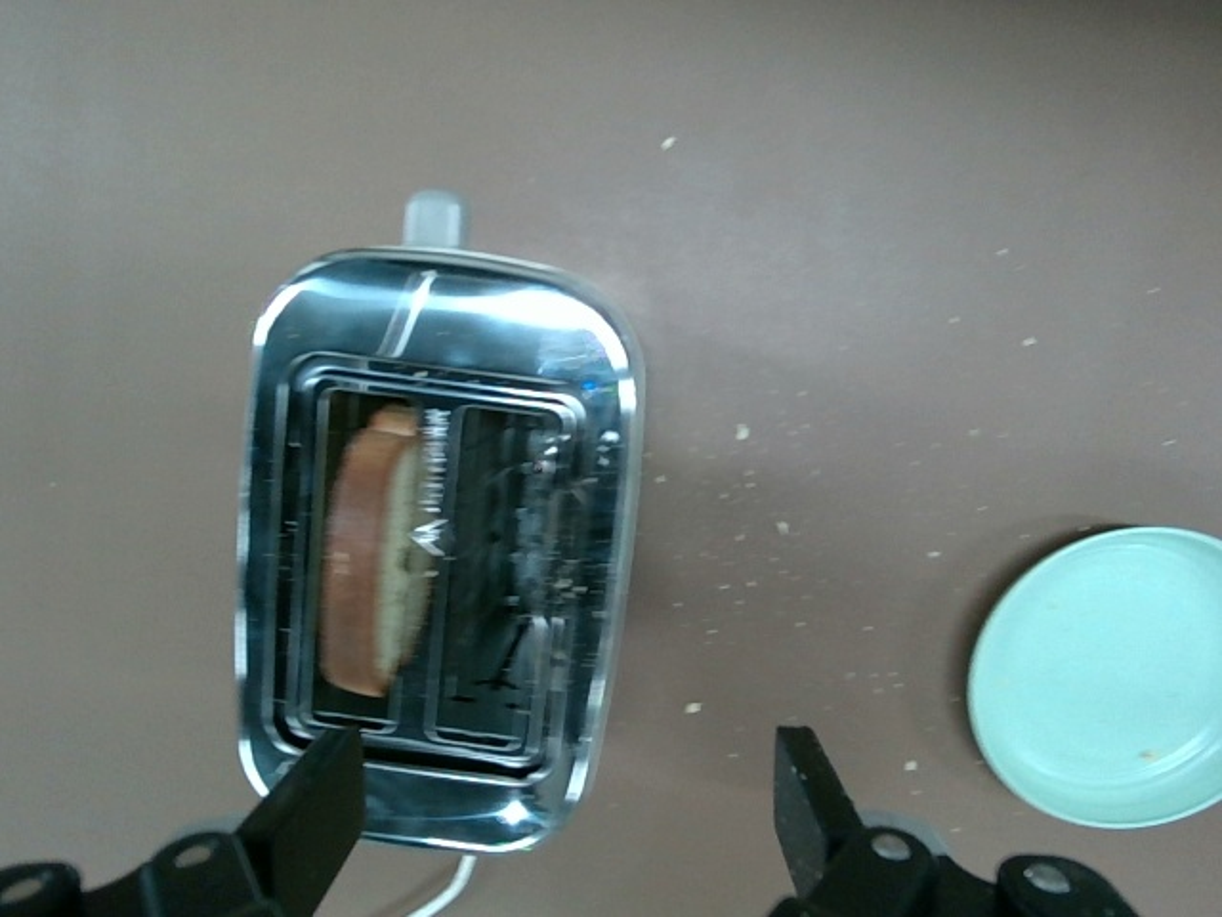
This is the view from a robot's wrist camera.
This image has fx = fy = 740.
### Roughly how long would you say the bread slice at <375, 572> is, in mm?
About 107 mm

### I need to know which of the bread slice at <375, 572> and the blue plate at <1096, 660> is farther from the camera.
The blue plate

